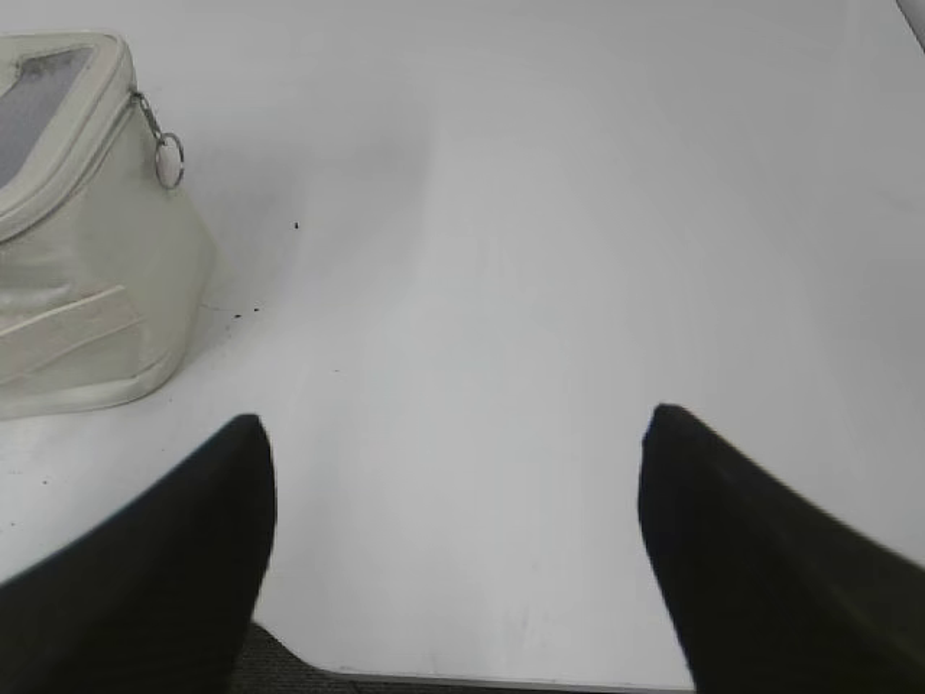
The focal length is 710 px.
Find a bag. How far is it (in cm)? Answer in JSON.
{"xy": [72, 246], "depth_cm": 30.7}
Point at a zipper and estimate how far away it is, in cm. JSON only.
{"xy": [87, 165], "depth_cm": 31.3}
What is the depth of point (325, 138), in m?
0.510
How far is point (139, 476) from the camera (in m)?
0.363
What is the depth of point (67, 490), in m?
0.361
